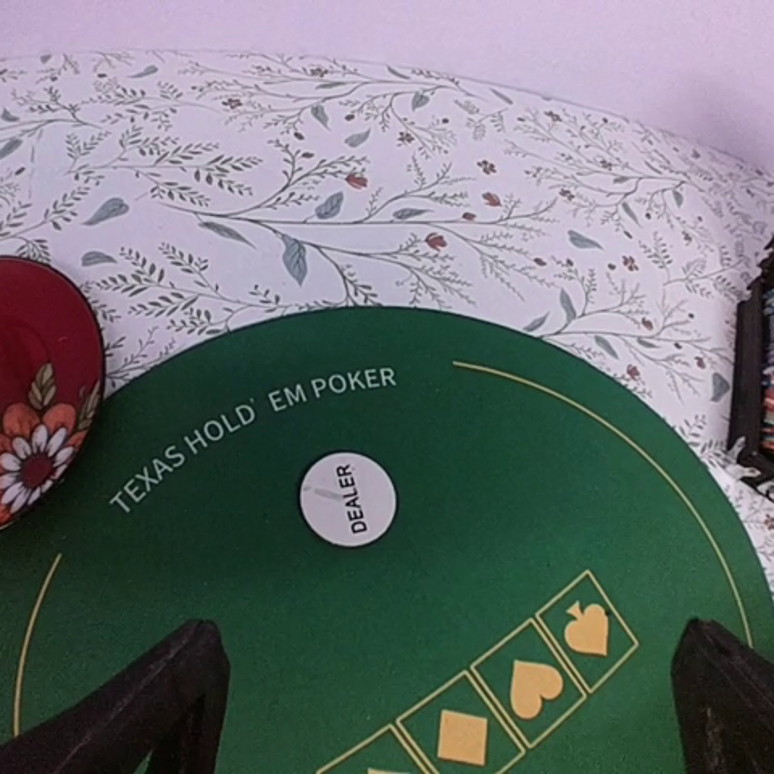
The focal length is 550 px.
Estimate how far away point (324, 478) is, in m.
0.26
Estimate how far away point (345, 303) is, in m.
0.32
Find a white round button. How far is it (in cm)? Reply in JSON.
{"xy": [347, 495], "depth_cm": 26.0}
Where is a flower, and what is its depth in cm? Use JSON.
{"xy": [24, 458], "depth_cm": 20.6}
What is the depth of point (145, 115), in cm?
33.5
